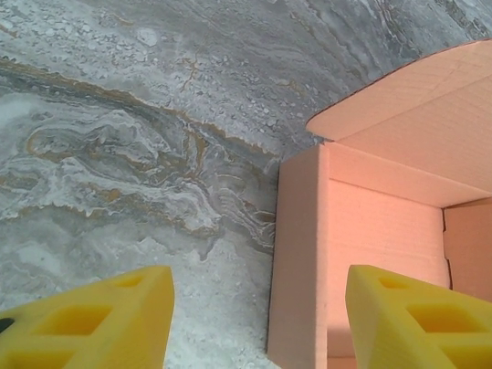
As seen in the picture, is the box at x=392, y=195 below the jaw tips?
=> no
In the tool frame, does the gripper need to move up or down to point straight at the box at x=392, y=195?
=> down
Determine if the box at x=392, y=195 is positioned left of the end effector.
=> no
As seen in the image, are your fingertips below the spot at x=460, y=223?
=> yes
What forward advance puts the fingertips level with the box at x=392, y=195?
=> about 14.0 cm
